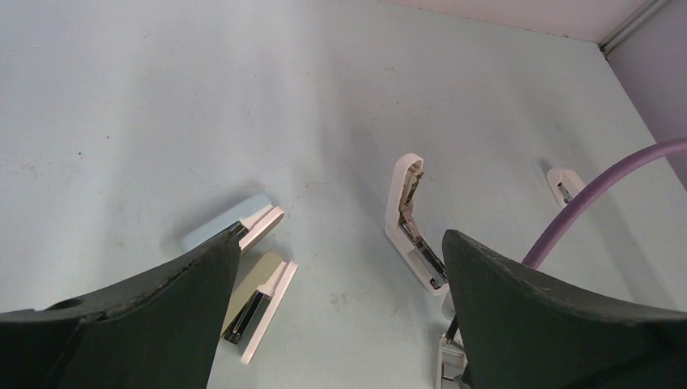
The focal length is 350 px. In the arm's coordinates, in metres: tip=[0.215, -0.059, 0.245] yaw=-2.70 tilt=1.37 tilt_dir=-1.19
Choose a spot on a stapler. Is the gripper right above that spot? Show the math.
Stapler: at (425, 263)
Where the gripper would land: (280, 317)
Error right in the picture: about 0.161 m
Error up in the picture: about 0.061 m
Picture right, in the arm's axes = (cos(yaw), sin(yaw)) = (cos(-2.70), sin(-2.70)) = (-0.904, -0.427)
Picture up, in the arm's axes = (-sin(yaw), cos(yaw)) = (0.427, -0.904)
Move = error right * picture right + error up * picture up = 0.161 * (-0.904, -0.427) + 0.061 * (0.427, -0.904) = (-0.119, -0.124) m
New position = tip + move = (0.215, -0.059) + (-0.119, -0.124) = (0.096, -0.183) m
Distance to move = sqrt((-0.119)^2 + (-0.124)^2) = 0.172 m
Lined up (within 0.02 m)? 0.172 >= 0.02, so no
